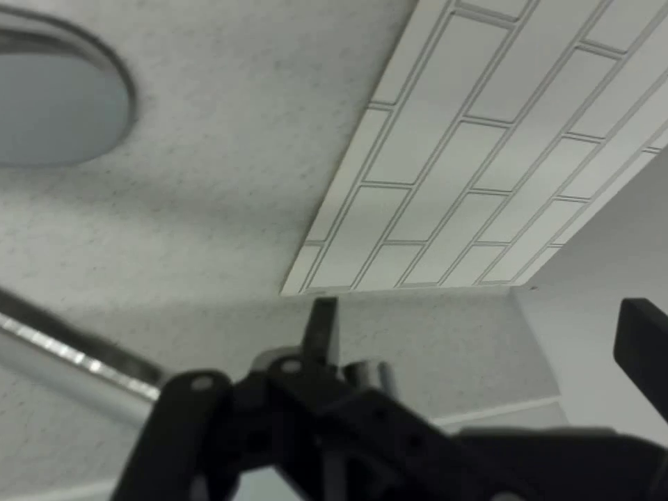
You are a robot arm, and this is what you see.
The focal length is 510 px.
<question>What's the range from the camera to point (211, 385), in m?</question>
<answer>approx. 0.109 m</answer>
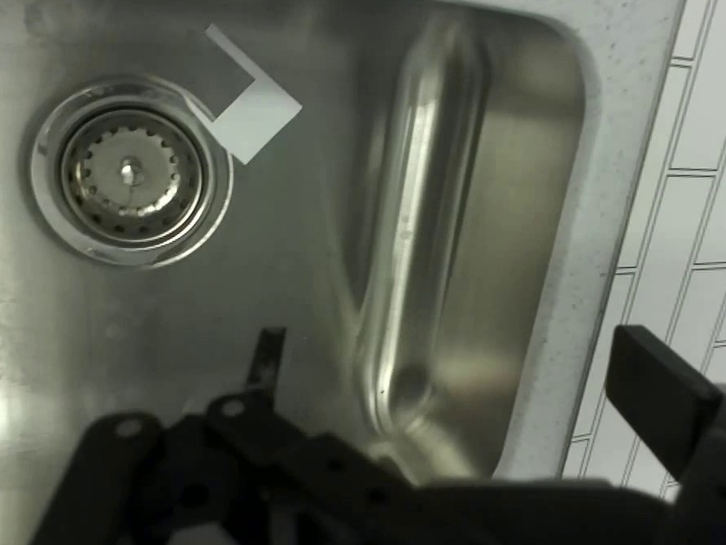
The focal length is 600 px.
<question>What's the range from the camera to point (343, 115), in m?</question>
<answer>approx. 0.380 m</answer>
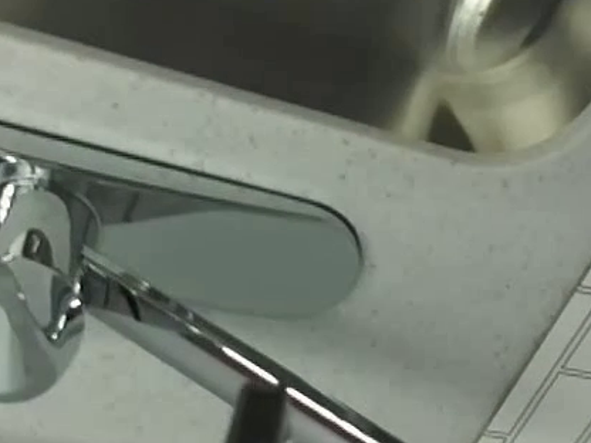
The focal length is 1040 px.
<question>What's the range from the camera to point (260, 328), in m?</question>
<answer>approx. 0.457 m</answer>
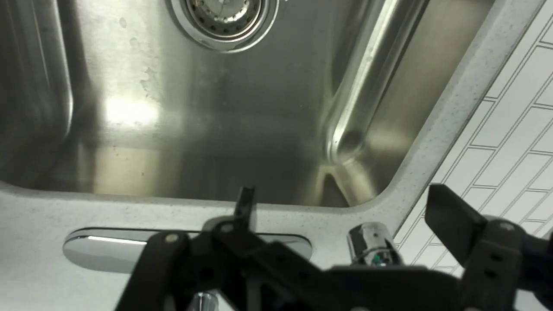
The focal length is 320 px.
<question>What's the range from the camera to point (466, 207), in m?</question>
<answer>approx. 0.130 m</answer>
